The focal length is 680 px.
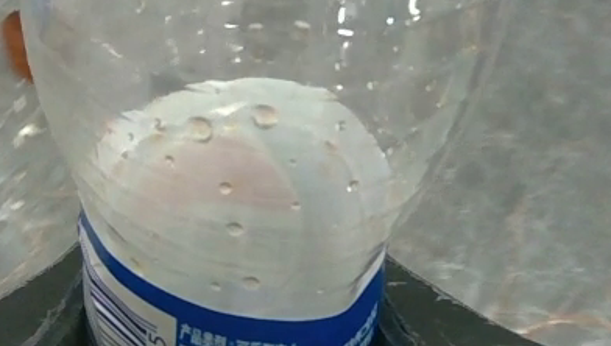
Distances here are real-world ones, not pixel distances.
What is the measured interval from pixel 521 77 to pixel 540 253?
0.356ft

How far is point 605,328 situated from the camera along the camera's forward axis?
34.1cm

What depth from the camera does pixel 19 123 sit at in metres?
0.339

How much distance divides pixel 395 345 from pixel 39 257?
0.866ft

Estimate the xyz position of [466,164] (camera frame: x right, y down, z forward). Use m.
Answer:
(0.085, -0.005, 0.370)

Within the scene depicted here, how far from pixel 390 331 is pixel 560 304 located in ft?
0.919

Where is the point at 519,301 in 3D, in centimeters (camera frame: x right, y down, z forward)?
(10.2, 6.2, 33.9)

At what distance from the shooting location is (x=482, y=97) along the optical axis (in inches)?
15.41

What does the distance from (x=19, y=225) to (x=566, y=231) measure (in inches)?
10.83

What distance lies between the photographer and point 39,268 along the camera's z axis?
30.8cm

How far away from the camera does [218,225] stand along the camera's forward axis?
6.0cm

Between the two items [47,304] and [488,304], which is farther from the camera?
[488,304]

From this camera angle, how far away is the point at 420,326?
0.088 m

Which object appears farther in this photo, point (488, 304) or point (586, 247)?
point (586, 247)

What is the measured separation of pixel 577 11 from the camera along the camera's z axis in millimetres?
433

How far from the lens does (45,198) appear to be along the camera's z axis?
323mm

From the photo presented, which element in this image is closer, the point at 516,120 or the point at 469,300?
the point at 469,300

